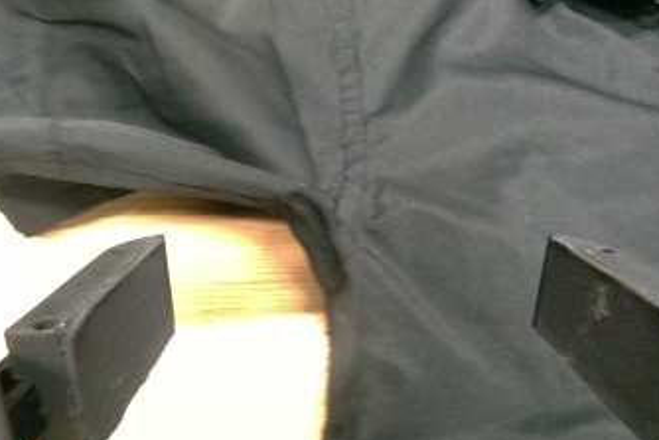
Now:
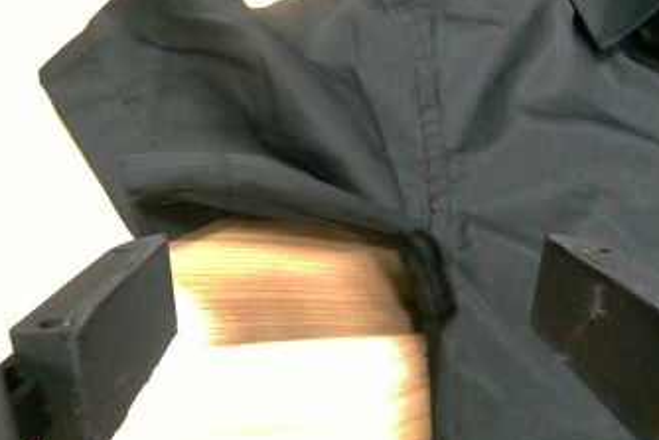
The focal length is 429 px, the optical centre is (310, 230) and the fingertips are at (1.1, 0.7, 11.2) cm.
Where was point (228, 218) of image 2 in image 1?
[117, 200]
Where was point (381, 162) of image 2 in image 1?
[288, 130]
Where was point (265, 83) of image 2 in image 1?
[150, 50]
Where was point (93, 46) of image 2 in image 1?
out of view
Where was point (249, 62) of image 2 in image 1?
[131, 28]
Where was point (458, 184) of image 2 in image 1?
[376, 148]
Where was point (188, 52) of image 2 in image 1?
[69, 23]
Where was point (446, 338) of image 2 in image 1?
[341, 312]
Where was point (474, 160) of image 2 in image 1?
[394, 122]
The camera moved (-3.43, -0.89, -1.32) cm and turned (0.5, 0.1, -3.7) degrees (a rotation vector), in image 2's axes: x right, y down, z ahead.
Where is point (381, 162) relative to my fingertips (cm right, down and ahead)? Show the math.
Match in image 1: (288, 130)
Lens distortion: small
Without the rotation = (288, 130) rotated by (-0.5, -0.1, 3.7) degrees = (294, 133)
Shift in x = 294 - 381 = -87 px
Pixels from centre = 294 - 310 = -16 px
Depth = (focal length * move right - pixels from centre * move ahead) / shift = (429 * (-3.43) - (-16) * (-1.32)) / (-87) = (-1471.47 - 21.12) / (-87) = -1492.59 / (-87) = 17.2 cm
Right of the camera = (x - centre x) * depth / focal length = (381 - 310) * 17.2 / 429 = 2.8 cm
Down from the camera = (y - centre y) * depth / focal length = (162 - 230) * 17.2 / 429 = -2.7 cm
From the fingertips = (right, down, depth) - fingertips = (2.8, -2.7, 17.2) - (1.1, 0.7, 11.2) = (1.7, -3.4, 6.0) cm
Between the fingers? no
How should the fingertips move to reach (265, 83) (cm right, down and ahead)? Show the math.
Match in image 1: (150, 50)
Lens distortion: small
Without the rotation = (150, 50) rotated by (-0.5, -0.1, 3.7) degrees = (162, 44)
Shift in x = 162 - 265 = -103 px
Pixels from centre = 162 - 310 = -148 px
Depth = (focal length * move right - pixels from centre * move ahead) / shift = (429 * (-3.43) - (-148) * (-1.32)) / (-103) = (-1471.47 - 195.36) / (-103) = -1666.83 / (-103) = 16.2 cm
Right of the camera = (x - centre x) * depth / focal length = (265 - 310) * 16.2 / 429 = -1.7 cm
Down from the camera = (y - centre y) * depth / focal length = (83 - 230) * 16.2 / 429 = -5.6 cm
From the fingertips = (right, down, depth) - fingertips = (-1.7, -5.6, 16.2) - (1.1, 0.7, 11.2) = (-2.8, -6.3, 5.0) cm
Between the fingers? no
